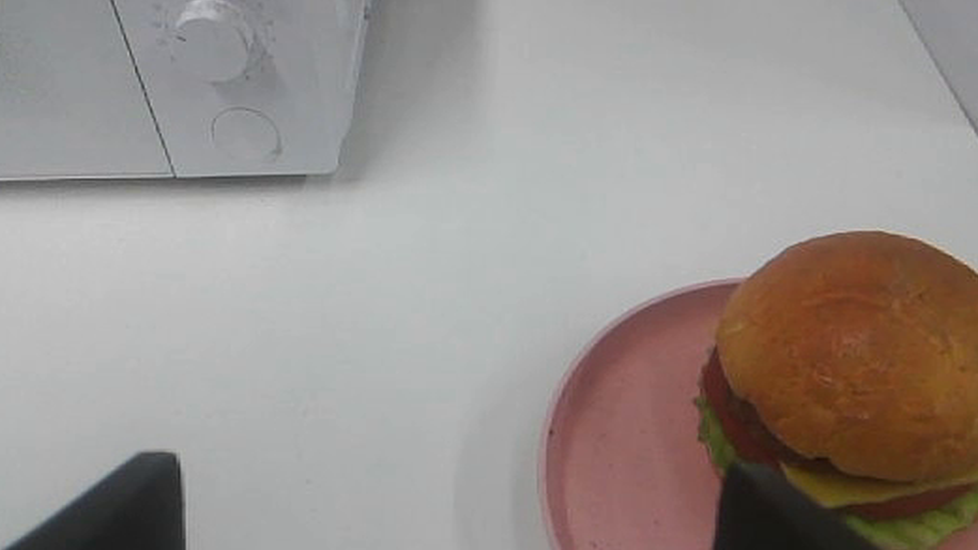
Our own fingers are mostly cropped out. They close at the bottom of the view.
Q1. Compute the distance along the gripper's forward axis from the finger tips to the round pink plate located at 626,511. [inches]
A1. About 8.6 in.

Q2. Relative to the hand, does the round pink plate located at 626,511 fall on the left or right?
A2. Confirmed: right.

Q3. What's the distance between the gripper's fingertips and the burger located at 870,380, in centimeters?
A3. About 24.0 cm straight-line.

